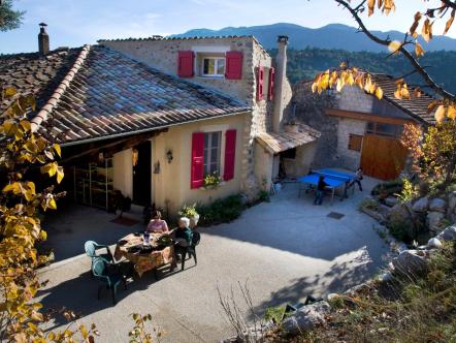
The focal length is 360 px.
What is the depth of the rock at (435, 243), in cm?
631.6
